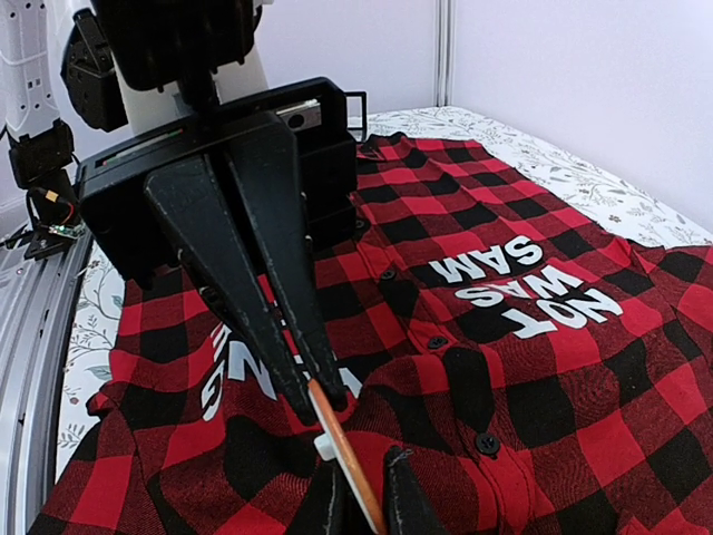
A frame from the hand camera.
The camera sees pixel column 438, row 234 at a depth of 342 mm.
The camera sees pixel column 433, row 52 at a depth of 759 mm.
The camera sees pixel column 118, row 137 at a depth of 579 mm.
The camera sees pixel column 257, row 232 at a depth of 92 mm.
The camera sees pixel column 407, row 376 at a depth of 189 mm.
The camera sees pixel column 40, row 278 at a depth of 315 mm.
